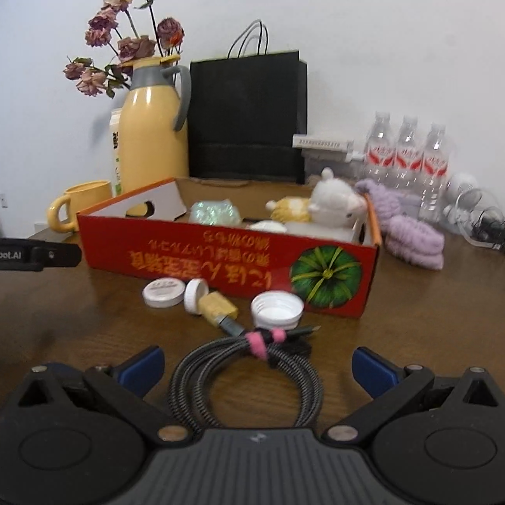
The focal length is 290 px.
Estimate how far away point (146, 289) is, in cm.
26.4
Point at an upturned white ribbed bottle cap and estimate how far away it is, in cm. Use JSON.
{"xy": [277, 309], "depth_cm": 23.0}
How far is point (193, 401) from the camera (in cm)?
15.9
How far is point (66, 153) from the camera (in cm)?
82.6
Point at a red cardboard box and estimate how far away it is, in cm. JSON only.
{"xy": [220, 264], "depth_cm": 25.7}
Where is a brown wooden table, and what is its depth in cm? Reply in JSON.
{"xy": [434, 319], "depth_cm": 24.6}
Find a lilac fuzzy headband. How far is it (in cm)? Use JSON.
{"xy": [406, 233], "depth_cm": 34.3}
